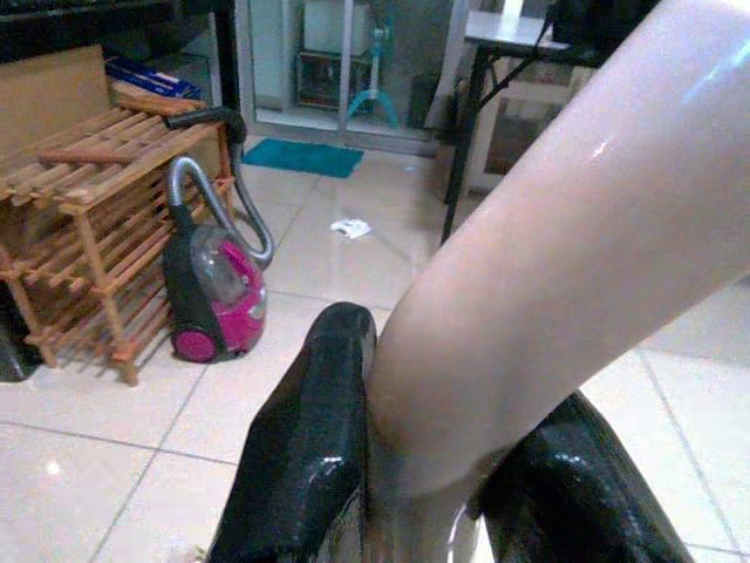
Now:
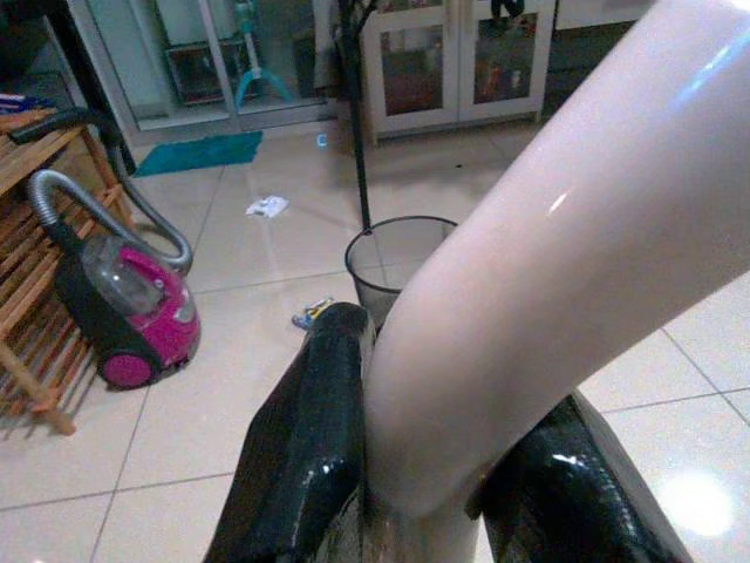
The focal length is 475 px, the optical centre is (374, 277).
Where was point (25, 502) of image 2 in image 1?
[86, 432]
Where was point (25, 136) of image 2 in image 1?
[176, 123]
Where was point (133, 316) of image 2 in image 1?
[216, 302]
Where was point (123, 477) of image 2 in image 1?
[168, 439]
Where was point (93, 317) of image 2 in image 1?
[183, 291]
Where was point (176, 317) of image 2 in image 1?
[250, 312]
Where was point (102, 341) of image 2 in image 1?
[183, 314]
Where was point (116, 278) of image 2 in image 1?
[211, 263]
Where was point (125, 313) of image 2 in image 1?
[211, 298]
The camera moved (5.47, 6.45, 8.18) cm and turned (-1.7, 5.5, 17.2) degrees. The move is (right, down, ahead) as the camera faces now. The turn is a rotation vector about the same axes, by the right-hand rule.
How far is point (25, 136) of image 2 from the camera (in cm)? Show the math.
Same point in image 1: (176, 123)
Lens distortion: small
With the camera's turn undone = (176, 123) rotated by (1.7, -5.5, -17.2) degrees = (77, 176)
Shift in x = 77 − 25 = 52 px
Pixels from centre = 77 − 374 = -297 px
Depth = (focal length × move right − pixels from centre × move ahead) ÷ shift = (475 × 5.47 − (-297) × 8.18) ÷ 52 = (2598.25 − (-2429.46)) ÷ 52 = 5027.71 ÷ 52 = 96.7 cm
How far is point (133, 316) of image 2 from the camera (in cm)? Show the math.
Same point in image 1: (216, 302)
Lens distortion: small
With the camera's turn undone = (216, 302) rotated by (1.7, -5.5, -17.2) degrees = (178, 343)
Shift in x = 178 − 133 = 45 px
Pixels from centre = 178 − 374 = -196 px
Depth = (focal length × move right − pixels from centre × move ahead) ÷ shift = (475 × 5.47 − (-196) × 8.18) ÷ 45 = (2598.25 − (-1603.28)) ÷ 45 = 4201.53 ÷ 45 = 93.4 cm
